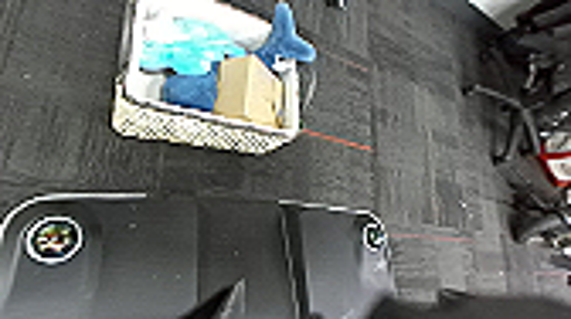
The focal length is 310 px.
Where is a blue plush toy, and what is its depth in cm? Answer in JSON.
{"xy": [283, 39], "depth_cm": 72.8}
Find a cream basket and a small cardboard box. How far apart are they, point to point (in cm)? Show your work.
Cream basket: pixel (198, 130), depth ≈ 66.1 cm
Small cardboard box: pixel (249, 89), depth ≈ 63.3 cm
Difference in the image plane ≈ 14.0 cm
Depth difference = 66.1 - 63.3 = 2.8 cm
Straight-line distance = √(difference in the image plane² + depth difference²) = √(14.0² + 2.8²) = 14.3 cm
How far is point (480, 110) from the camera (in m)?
1.66
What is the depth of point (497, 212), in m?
1.54
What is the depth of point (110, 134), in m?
0.67
